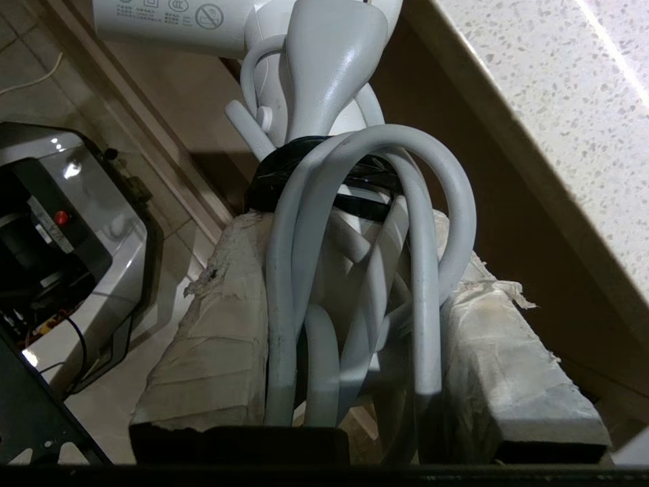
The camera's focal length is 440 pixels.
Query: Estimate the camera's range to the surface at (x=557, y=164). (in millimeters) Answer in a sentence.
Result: That's 280mm.
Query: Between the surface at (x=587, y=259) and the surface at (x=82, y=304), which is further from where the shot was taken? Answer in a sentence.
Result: The surface at (x=82, y=304) lies farther out.
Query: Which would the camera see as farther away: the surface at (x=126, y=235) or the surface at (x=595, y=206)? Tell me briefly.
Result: The surface at (x=126, y=235), by depth.
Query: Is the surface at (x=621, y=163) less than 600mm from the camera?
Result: yes
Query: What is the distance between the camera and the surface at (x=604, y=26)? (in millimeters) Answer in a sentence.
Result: It's about 280mm away.
